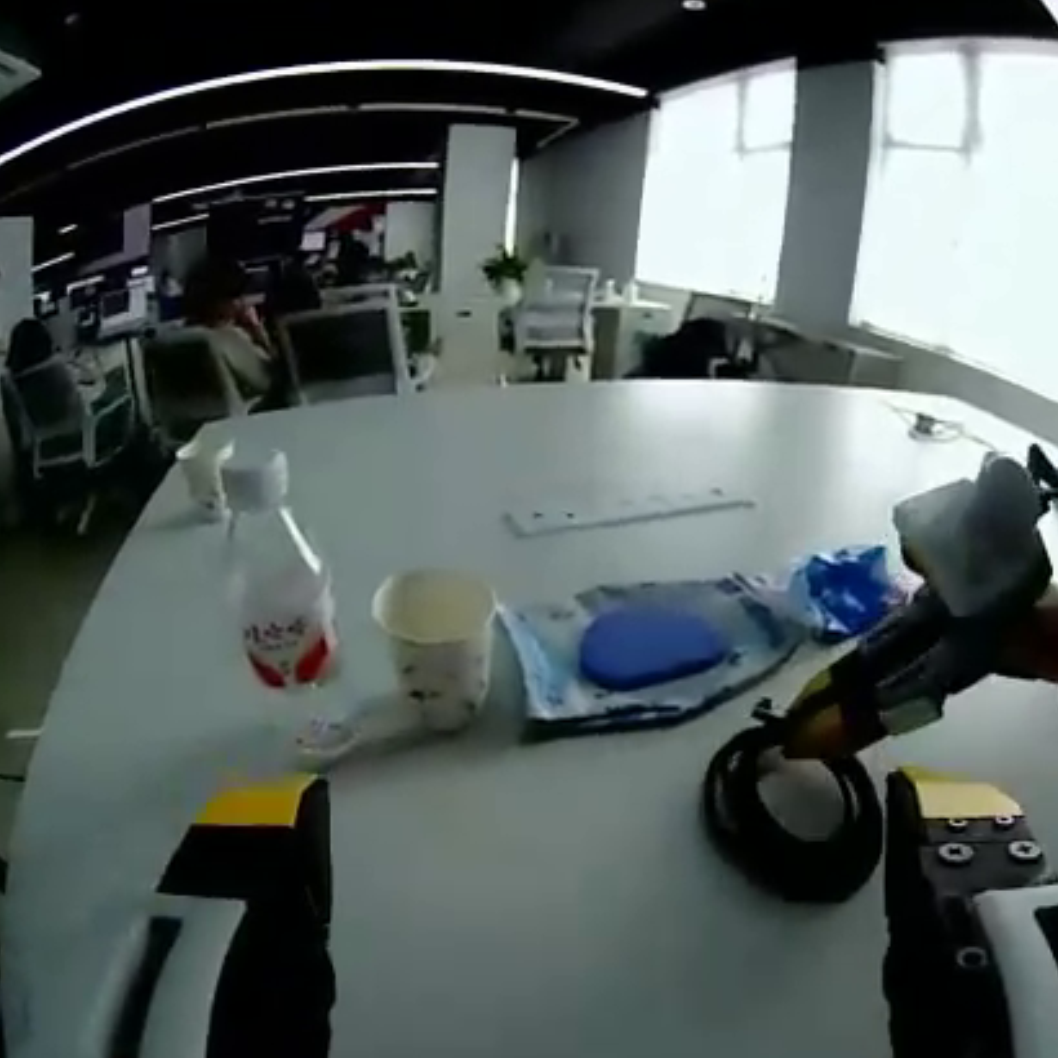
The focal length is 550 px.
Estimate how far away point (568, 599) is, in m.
0.411
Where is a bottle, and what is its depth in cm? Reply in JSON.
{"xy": [274, 571], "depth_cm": 21.8}
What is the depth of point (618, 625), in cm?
38.9
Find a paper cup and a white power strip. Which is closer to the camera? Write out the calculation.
Paper cup: at (437, 612), depth: about 31.5 cm
White power strip: at (563, 514), depth: about 56.4 cm
Compare the depths: 31.5 < 56.4
Answer: paper cup
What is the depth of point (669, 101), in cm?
334.8
